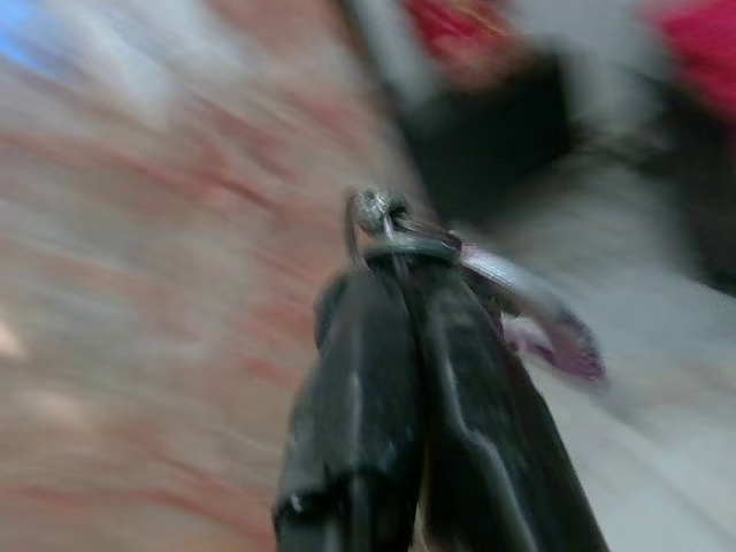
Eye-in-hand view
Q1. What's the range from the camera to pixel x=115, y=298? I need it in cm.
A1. ~46.3 cm

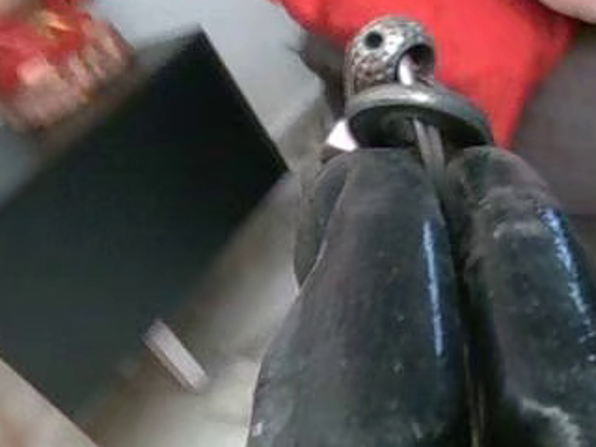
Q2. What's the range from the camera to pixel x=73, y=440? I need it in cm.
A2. ~54.8 cm

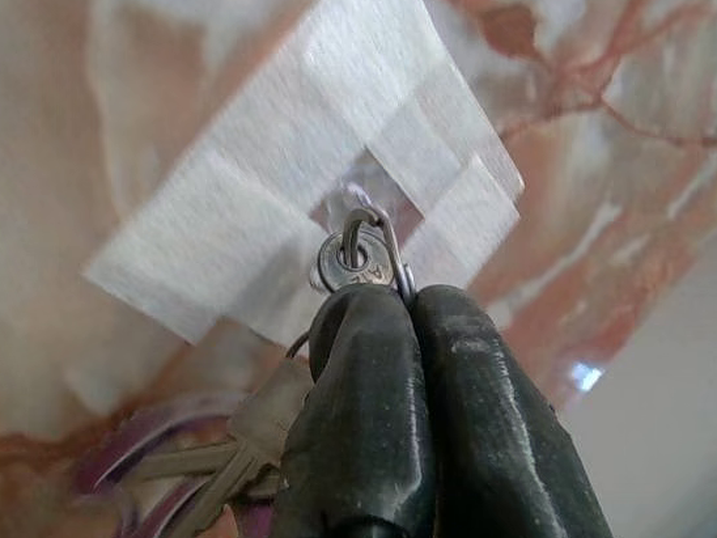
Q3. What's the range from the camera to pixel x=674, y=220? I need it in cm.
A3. ~26.2 cm

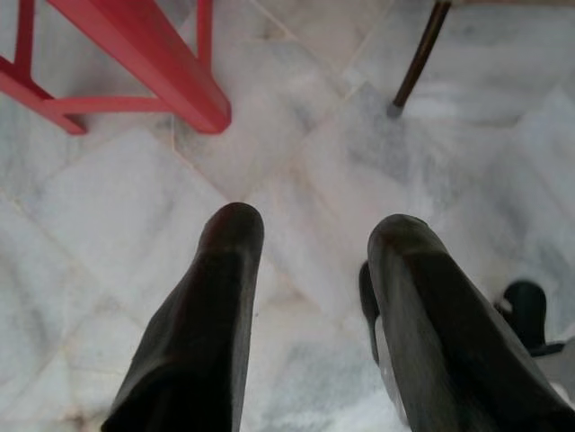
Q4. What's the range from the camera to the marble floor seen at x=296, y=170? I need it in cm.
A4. ~65.9 cm

